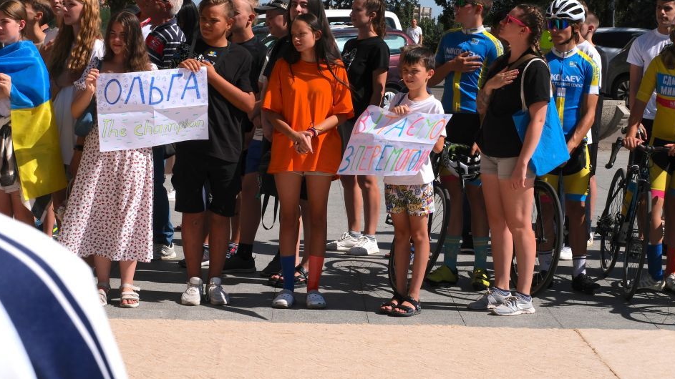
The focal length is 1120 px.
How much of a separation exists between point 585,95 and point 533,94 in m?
1.30

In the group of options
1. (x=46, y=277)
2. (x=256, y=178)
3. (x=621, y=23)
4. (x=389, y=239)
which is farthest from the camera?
(x=621, y=23)

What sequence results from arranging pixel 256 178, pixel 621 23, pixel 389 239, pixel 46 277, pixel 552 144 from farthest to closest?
pixel 621 23
pixel 389 239
pixel 256 178
pixel 552 144
pixel 46 277

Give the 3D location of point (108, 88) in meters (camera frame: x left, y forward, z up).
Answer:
(1.48, 7.20, 0.66)

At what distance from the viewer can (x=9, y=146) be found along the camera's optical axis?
7237 mm

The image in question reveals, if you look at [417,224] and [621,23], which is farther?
[621,23]

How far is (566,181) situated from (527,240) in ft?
4.14

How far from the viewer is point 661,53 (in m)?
7.94

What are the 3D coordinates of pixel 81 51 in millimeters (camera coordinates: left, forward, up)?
(1699, 7404, 917)

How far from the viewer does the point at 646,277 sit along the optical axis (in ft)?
26.9

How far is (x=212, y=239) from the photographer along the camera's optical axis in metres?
7.49

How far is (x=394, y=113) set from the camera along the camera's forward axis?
7381mm

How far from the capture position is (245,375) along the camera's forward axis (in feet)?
18.5

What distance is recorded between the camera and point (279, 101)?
23.8 ft

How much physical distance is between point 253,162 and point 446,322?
2.33m

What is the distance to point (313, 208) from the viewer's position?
7313 mm

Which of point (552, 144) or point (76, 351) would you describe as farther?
point (552, 144)

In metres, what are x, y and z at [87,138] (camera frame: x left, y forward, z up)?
(1.64, 7.29, 0.34)

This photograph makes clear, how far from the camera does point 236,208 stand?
9.27 metres

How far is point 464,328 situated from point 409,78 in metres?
1.69

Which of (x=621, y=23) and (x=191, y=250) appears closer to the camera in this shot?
(x=191, y=250)

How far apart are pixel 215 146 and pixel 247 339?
1535 mm

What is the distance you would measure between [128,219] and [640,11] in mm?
42154
